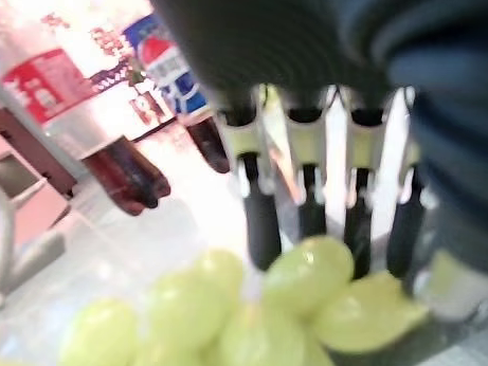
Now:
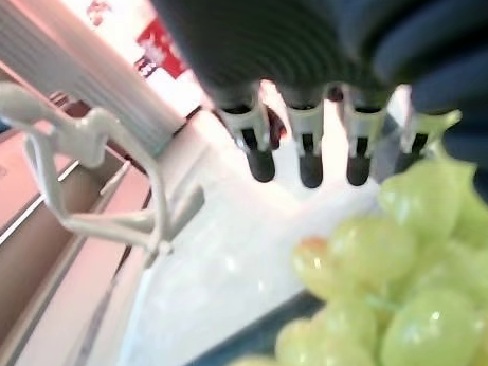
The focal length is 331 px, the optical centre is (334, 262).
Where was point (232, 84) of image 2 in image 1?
on the gripper
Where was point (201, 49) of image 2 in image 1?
on the gripper
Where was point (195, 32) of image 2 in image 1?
on the gripper
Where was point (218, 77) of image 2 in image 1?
on the gripper
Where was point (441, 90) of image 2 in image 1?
on the gripper
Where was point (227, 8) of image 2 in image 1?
on the gripper
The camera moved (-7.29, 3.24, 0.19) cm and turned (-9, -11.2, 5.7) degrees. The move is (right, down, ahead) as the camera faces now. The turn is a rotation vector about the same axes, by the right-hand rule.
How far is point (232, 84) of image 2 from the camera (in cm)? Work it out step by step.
In image 1: it moves with the camera, so can't triangulate
Estimated depth ≈ 8.8 cm
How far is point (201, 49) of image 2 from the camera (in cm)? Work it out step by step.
In image 1: it moves with the camera, so can't triangulate
Estimated depth ≈ 7.6 cm
